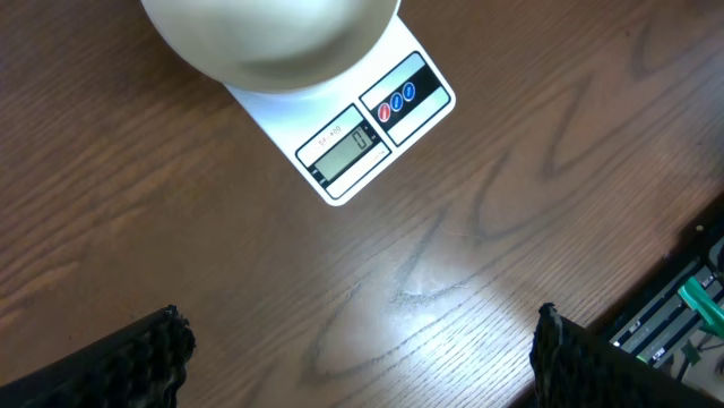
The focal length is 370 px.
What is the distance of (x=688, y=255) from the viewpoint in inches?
14.66

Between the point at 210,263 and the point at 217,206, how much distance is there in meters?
0.051

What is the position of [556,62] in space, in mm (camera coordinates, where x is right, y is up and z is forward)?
(186, 138, 357)

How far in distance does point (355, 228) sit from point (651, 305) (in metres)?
0.306

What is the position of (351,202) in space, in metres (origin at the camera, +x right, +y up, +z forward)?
(-0.014, 0.001, 0.340)

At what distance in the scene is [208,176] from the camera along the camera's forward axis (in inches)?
12.77

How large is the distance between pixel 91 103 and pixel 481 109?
1.140 feet

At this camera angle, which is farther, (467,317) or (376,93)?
(467,317)

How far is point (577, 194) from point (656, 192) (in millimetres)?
89

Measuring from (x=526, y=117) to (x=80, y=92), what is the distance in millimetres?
402

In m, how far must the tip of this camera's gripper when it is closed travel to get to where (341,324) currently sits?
0.262

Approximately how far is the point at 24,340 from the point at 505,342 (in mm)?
435

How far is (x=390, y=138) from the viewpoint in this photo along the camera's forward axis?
32.7 centimetres

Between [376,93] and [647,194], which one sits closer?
[376,93]

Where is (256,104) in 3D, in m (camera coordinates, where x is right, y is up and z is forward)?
(-0.092, 0.083, 0.307)

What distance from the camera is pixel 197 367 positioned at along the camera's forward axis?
0.331 meters

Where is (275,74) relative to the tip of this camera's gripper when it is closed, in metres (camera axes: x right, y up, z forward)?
(-0.068, 0.132, 0.185)

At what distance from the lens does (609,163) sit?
36.9cm

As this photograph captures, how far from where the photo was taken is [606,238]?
372mm

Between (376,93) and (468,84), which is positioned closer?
(376,93)

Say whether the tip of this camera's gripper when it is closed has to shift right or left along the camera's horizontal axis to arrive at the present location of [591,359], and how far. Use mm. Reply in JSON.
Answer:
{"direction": "right", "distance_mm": 48}

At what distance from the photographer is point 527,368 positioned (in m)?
0.369

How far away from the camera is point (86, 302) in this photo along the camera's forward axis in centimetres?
31.7

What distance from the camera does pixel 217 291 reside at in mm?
330

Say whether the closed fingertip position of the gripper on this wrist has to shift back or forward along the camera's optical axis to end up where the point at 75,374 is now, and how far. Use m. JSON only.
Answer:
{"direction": "back", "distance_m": 0.033}
